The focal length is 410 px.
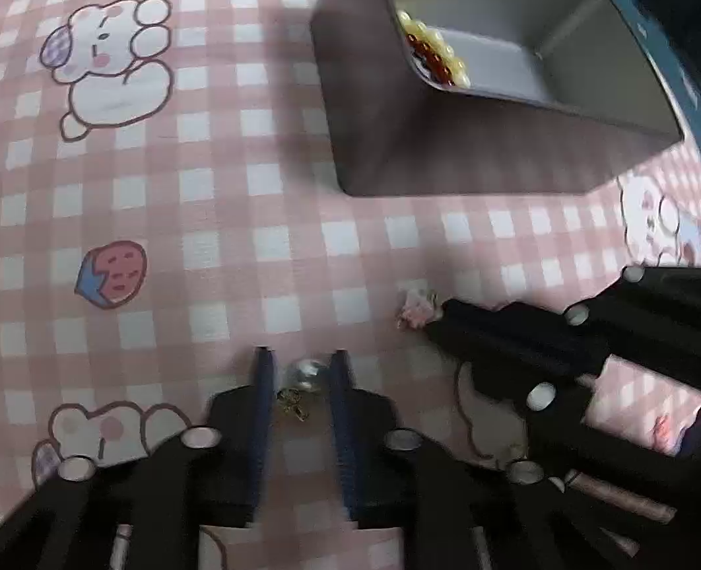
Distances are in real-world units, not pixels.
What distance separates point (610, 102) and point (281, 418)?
207 mm

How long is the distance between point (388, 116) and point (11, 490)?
0.175 metres

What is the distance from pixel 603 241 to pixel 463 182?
10.1cm

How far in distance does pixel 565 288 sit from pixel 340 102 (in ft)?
0.419

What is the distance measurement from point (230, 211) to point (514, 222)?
0.387ft

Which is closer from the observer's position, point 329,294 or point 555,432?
point 555,432

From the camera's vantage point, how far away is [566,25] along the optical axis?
0.544 ft

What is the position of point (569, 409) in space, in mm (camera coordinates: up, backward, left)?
(-35, -98, -62)

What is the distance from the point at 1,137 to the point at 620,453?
0.763 feet

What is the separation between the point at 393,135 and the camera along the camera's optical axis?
105mm

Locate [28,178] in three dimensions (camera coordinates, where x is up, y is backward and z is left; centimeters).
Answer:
(3.9, -11.1, 11.9)

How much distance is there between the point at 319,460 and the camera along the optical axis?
127 mm

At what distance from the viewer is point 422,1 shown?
0.154 metres

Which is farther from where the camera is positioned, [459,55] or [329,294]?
[459,55]

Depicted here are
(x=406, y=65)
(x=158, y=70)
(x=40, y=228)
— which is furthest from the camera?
(x=158, y=70)

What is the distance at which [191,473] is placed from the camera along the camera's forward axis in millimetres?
68

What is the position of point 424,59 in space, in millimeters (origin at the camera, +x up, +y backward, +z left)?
(103, -165, -37)

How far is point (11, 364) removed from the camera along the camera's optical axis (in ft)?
0.330

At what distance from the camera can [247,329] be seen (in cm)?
12.7

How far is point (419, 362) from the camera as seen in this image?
14.3 cm

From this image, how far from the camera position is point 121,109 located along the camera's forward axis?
0.412ft

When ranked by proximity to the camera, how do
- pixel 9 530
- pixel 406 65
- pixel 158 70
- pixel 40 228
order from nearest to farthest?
pixel 9 530 → pixel 406 65 → pixel 40 228 → pixel 158 70
